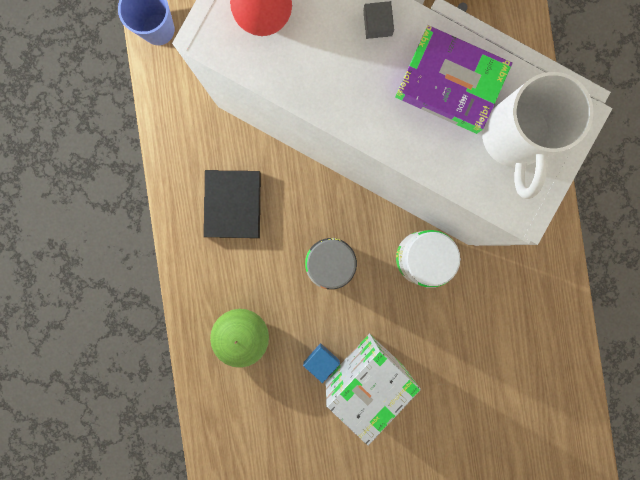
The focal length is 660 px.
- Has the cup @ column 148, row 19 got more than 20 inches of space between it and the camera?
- yes
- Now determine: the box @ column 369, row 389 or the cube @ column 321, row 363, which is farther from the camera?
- In this photo, of the box @ column 369, row 389 and the cube @ column 321, row 363, the more distant one is the cube.
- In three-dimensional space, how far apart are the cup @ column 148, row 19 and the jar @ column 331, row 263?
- A straight line from the cup @ column 148, row 19 to the jar @ column 331, row 263 would be 17.8 inches long.
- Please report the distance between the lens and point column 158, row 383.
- Judging by eye, point column 158, row 383 is 64.2 inches from the camera.
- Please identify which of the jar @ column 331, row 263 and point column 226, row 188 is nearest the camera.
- Checking the jar @ column 331, row 263 against point column 226, row 188, the one with less depth is the jar @ column 331, row 263.
